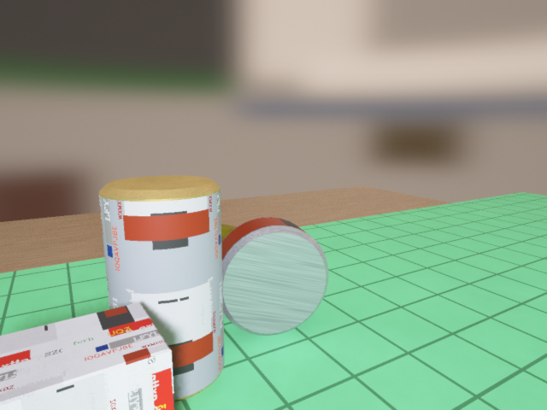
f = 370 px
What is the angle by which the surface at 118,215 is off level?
~90°
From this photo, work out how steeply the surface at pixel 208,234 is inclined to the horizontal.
~90°
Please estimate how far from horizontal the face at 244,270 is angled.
~90°
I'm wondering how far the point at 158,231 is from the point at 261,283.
~4.0 inches
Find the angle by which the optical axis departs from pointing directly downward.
~78°
